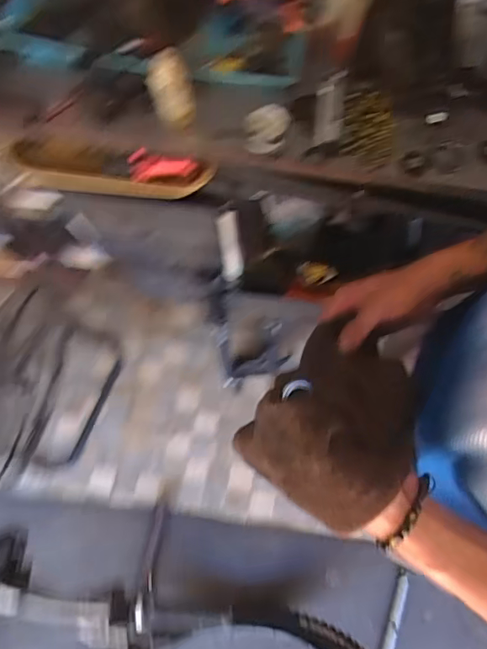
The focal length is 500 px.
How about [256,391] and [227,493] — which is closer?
[227,493]

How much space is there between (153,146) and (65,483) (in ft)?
3.628

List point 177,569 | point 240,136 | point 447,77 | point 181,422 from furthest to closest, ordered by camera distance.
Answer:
point 181,422 → point 177,569 → point 447,77 → point 240,136

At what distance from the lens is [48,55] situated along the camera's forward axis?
2.591 ft

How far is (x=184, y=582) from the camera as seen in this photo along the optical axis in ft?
4.330

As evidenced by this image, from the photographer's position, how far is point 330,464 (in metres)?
0.366

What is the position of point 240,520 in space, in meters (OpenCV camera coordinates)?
(-0.003, 0.568, 1.441)

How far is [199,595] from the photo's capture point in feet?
4.283

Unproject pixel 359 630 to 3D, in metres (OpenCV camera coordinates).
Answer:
(0.313, 0.820, 1.295)

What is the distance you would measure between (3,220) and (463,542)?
4.753 feet

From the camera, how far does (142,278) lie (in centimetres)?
146.4

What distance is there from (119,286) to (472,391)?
4.552 ft

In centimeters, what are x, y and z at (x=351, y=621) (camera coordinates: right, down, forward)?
(29.4, 80.6, 131.5)

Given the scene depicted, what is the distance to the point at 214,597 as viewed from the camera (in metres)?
1.318

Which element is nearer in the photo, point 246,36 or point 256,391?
point 246,36

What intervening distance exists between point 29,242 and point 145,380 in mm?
541

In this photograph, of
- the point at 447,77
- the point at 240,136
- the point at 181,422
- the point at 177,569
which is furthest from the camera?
the point at 181,422

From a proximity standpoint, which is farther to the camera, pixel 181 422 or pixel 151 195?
pixel 181 422

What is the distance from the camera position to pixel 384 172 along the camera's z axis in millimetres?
726

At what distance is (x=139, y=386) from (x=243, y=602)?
27.73 inches

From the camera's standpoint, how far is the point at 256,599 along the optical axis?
4.354 ft

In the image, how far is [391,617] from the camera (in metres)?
1.338

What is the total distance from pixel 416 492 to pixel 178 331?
1315mm
